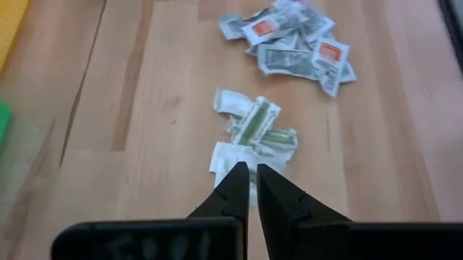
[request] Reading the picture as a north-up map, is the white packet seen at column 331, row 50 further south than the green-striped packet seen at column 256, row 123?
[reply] no
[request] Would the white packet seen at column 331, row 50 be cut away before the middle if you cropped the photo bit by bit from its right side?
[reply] yes
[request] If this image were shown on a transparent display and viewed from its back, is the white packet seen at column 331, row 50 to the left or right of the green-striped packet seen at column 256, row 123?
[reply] left
